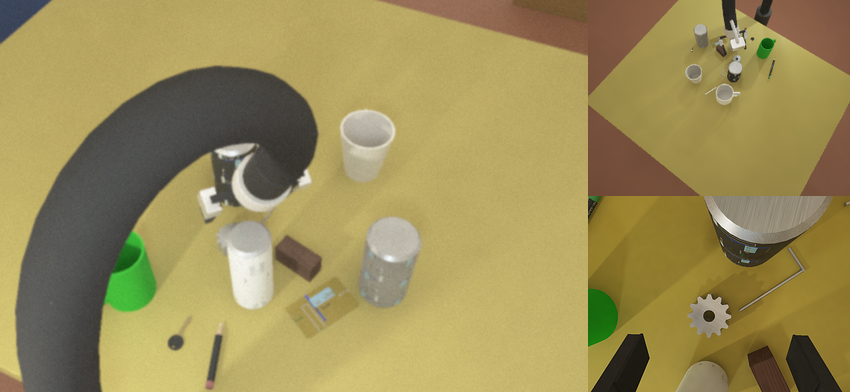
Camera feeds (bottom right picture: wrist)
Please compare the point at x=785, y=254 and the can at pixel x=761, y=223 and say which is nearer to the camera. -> the can at pixel x=761, y=223
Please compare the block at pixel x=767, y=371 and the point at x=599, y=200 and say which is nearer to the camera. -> the block at pixel x=767, y=371
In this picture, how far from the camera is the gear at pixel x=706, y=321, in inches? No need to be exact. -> 8 inches
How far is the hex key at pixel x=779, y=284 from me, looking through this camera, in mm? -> 201 millimeters
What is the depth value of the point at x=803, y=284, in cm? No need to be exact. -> 20 centimeters
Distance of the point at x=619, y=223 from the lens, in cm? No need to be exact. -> 22 centimeters
